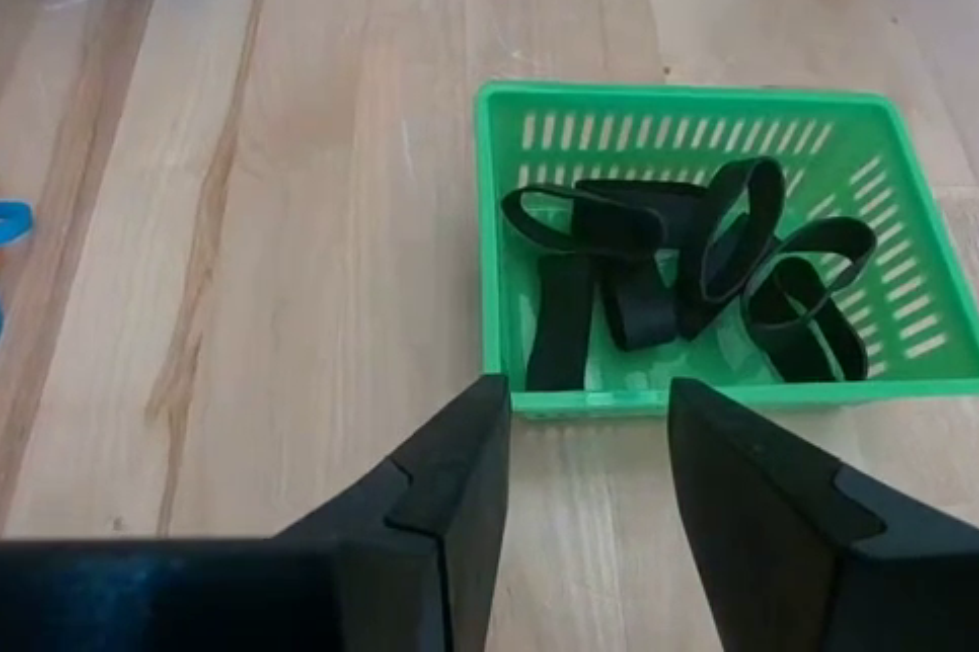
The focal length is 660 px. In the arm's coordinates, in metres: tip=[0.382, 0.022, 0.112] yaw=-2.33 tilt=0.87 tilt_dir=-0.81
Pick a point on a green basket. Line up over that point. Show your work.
Green basket: pixel (564, 134)
Spot straight below the gripper: (540, 525)
Gap right in the image ~ 0.005 m
Gap up in the image ~ 0.127 m
Image right, in the arm's axes = (cos(yaw), sin(yaw)) = (cos(-2.33), sin(-2.33)) = (-0.688, -0.725)
Image up, in the arm's axes = (-sin(yaw), cos(yaw)) = (0.725, -0.688)
Move = gap right * image right + gap up * image up = 0.005 * (-0.688, -0.725) + 0.127 * (0.725, -0.688) = (0.089, -0.091) m
New position = tip + move = (0.382, 0.022) + (0.089, -0.091) = (0.471, -0.069) m
Distance to move = sqrt(0.089**2 + (-0.091)**2) = 0.127 m
Lined up already (within 0.02 m)? 0.127 >= 0.02, so no
